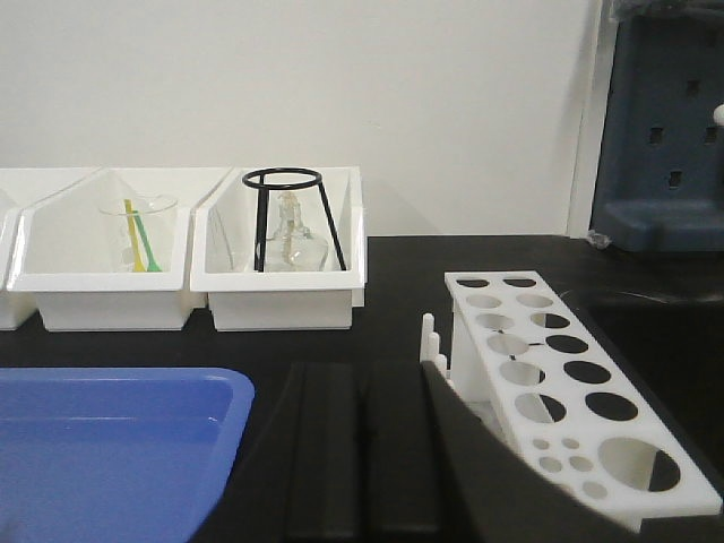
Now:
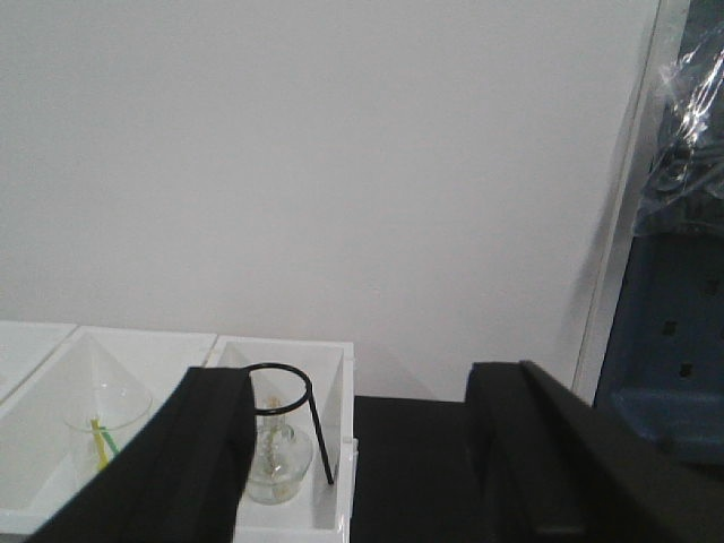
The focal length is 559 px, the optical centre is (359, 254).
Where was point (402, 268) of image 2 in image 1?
[400, 100]
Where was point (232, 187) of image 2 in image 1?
[235, 27]
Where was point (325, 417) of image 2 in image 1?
[337, 232]
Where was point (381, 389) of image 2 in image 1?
[389, 227]
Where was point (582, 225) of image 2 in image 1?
[567, 41]
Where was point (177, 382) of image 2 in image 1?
hidden
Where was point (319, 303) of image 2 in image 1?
[325, 142]
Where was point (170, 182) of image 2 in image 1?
[176, 26]
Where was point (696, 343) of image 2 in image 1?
[683, 148]
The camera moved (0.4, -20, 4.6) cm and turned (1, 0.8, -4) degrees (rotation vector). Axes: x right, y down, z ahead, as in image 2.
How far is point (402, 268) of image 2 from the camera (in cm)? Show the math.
Match in image 1: (400, 100)
Lens distortion: small
With the camera's turn undone = (400, 100) rotated by (-1, -0.8, 4) degrees = (402, 114)
Disparity in y = 114 - 268 = -154 px
Pixels from centre = 114 - 254 = -140 px
Depth = (focal length * move down - pixels from centre * move ahead) / disparity = (559 * (-20) - (-140) * 4.6) / (-154) = (-11180 - (-644)) / (-154) = -10536 / (-154) = 68.4 cm
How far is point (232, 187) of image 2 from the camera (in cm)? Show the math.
Match in image 1: (235, 27)
Lens distortion: small
With the camera's turn undone = (235, 27) rotated by (-1, -0.8, 4) degrees = (243, 29)
Disparity in y = 29 - 187 = -158 px
Pixels from centre = 29 - 254 = -225 px
Depth = (focal length * move down - pixels from centre * move ahead) / disparity = (559 * (-20) - (-225) * 4.6) / (-158) = (-11180 - (-1035)) / (-158) = -10145 / (-158) = 64.2 cm
